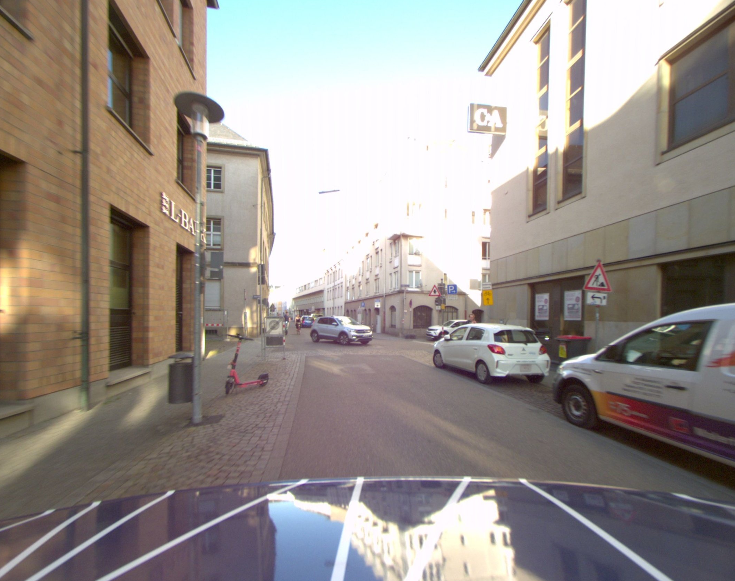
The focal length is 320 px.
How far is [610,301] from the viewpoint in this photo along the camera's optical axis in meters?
7.89

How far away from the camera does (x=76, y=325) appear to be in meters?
4.66

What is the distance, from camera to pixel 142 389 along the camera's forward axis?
6676 mm

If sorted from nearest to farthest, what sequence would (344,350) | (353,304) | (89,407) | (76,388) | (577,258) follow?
(76,388) → (89,407) → (577,258) → (344,350) → (353,304)

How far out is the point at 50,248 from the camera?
4.55m

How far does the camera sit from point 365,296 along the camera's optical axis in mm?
35285

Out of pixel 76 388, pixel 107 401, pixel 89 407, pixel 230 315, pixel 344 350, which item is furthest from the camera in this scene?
pixel 230 315

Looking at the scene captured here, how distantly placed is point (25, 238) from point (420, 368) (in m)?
9.66

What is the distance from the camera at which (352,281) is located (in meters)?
40.9

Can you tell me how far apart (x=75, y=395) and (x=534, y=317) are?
1220cm

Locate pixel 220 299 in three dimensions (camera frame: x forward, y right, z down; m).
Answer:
(21.92, -10.32, 0.67)

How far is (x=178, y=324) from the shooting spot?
9.55 m

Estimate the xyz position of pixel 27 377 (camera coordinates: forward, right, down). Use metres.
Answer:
(4.04, -4.56, 1.16)

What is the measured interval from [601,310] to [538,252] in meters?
3.40

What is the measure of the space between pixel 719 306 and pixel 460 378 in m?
5.36

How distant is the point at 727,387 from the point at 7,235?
8133mm

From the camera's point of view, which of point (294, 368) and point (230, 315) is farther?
point (230, 315)

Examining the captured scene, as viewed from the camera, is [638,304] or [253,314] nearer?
[638,304]

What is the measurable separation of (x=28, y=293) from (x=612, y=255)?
11334 mm

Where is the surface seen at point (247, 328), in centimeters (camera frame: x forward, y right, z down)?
(1964, -760, 245)

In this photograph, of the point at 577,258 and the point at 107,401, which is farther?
the point at 577,258

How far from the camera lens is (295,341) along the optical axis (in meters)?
20.2

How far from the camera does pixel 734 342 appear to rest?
2977 mm
